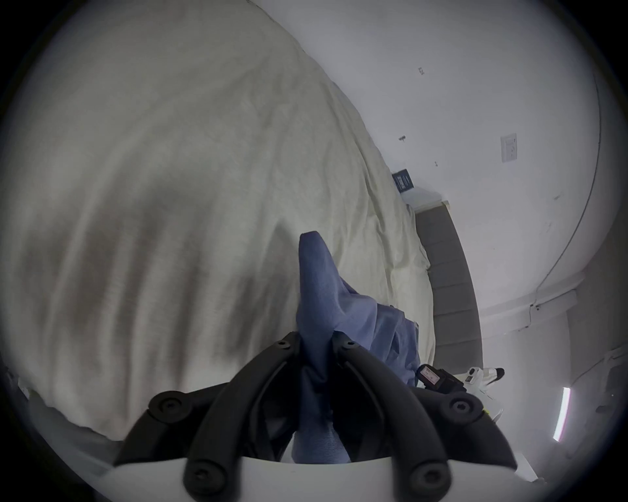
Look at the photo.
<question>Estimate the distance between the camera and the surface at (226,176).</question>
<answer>12.9 centimetres.</answer>
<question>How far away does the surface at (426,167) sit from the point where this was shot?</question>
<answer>103.6 centimetres.</answer>
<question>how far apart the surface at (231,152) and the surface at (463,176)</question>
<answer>151.7 centimetres.</answer>
